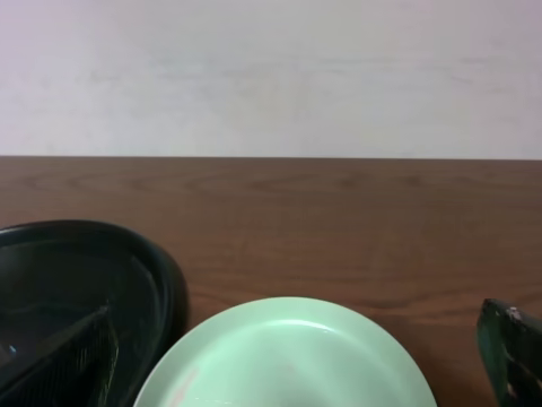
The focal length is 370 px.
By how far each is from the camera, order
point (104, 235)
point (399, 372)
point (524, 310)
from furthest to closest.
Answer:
1. point (104, 235)
2. point (524, 310)
3. point (399, 372)

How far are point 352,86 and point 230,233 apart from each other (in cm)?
28.8

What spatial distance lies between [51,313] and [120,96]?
0.39 meters

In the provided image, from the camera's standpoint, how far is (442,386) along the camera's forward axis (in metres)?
0.25

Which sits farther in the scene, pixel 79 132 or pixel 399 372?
pixel 79 132

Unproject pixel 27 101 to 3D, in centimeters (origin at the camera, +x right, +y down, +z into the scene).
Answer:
(-42.8, -18.0, 65.7)

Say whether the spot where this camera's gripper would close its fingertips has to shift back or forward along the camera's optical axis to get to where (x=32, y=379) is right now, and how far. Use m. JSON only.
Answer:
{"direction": "back", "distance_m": 0.027}

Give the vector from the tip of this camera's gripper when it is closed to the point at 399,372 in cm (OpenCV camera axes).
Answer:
(8.3, 7.9, 14.7)

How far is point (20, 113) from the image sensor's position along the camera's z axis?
0.67 metres

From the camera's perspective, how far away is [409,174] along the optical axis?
536 millimetres

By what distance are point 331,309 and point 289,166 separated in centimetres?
33.4

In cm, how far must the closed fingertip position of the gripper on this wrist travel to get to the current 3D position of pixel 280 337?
20.4

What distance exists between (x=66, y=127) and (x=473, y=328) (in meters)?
0.69

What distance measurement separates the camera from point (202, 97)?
1.934 feet

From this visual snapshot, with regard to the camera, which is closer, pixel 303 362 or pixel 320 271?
pixel 303 362

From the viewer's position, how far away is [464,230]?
0.41 meters

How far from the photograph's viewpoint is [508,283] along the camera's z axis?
0.33 meters

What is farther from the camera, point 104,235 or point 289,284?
point 104,235

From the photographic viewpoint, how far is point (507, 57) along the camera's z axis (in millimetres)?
489

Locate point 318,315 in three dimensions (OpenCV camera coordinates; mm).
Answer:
(38, 89, 288)

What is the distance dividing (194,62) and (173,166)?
0.17 m

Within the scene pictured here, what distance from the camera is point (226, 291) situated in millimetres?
355

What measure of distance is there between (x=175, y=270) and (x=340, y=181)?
272mm

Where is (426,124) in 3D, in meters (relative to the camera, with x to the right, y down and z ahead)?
(0.239, -0.121, 0.553)

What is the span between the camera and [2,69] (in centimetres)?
63.5

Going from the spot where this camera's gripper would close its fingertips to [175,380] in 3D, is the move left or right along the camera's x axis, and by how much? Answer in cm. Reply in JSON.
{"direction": "left", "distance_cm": 7.0}

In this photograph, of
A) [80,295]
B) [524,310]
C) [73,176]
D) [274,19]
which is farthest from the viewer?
[73,176]
